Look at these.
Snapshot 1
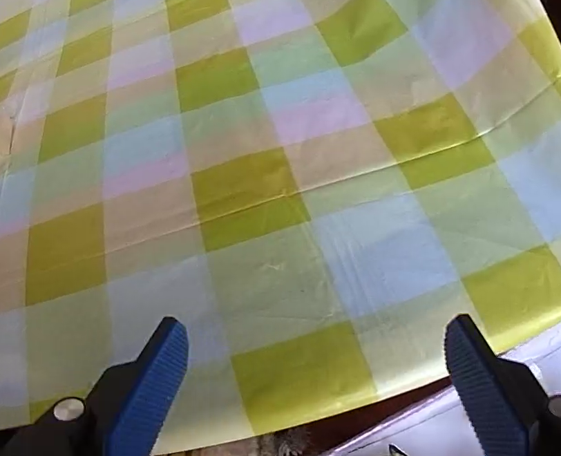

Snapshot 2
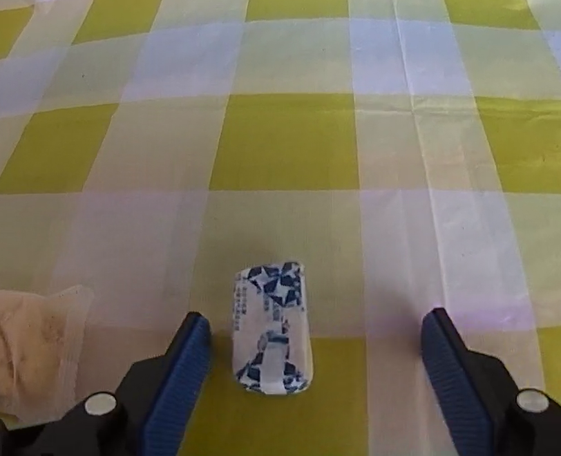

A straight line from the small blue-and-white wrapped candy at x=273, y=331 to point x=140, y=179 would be 9.0 cm long.
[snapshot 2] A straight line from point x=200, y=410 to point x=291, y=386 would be 3.0 cm long.
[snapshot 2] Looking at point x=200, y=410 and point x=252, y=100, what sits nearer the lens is point x=200, y=410.
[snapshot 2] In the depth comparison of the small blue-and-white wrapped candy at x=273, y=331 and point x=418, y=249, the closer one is the small blue-and-white wrapped candy at x=273, y=331.
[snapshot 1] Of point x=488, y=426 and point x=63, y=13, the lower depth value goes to point x=488, y=426.
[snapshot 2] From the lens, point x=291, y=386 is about 10.6 cm away.
